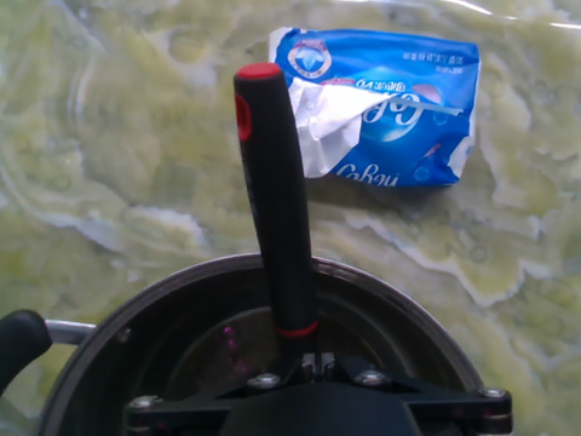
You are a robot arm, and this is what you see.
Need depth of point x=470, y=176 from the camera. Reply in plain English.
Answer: Its depth is about 40.5 cm.
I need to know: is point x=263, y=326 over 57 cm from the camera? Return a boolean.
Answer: False
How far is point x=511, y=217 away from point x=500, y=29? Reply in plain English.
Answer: It comes to 14.4 cm.
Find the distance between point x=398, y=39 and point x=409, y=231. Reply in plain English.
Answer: The distance is about 13.9 cm.
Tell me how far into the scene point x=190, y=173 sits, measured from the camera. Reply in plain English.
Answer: Somewhere near 41.1 cm.
